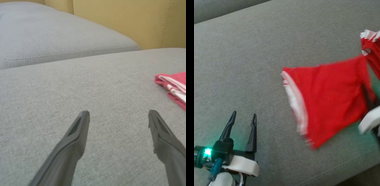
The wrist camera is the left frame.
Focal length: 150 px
What's the range from the camera to pixel column 153, row 65?
Roughly 30.9 cm
How far into the scene is the yellow backrest at column 136, row 14, counting from the camera?
Roughly 71.5 cm
Report the depth value at pixel column 146, row 163.
Roughly 12.3 cm
Which has the lower depth value, pixel column 162, row 102 or pixel column 64, row 160?
Pixel column 64, row 160
What's the camera depth reading for pixel column 41, row 38?
Roughly 57.5 cm
From this vantage point, how far off is pixel column 78, row 69?
Roughly 28.7 cm
